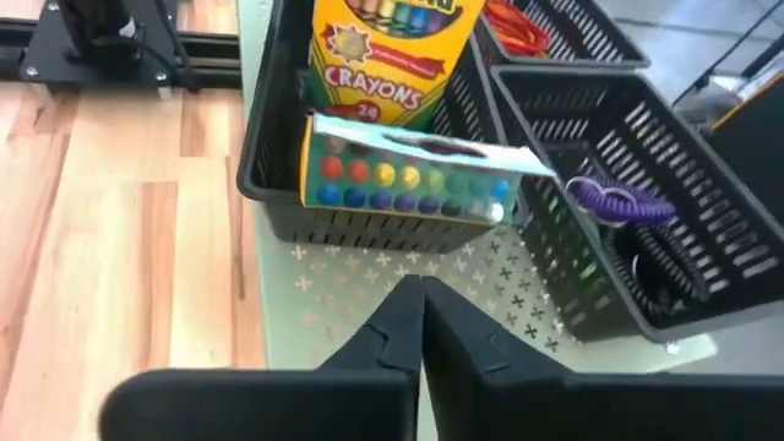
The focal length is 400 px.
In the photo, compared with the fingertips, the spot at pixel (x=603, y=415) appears lower.
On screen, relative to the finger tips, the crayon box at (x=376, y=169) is higher.
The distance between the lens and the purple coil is 234 mm.
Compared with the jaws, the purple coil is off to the right.
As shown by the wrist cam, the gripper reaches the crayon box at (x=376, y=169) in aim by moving up.
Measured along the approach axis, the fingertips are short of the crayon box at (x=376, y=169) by 39 mm.
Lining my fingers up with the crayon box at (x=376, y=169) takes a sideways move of 15 mm left.
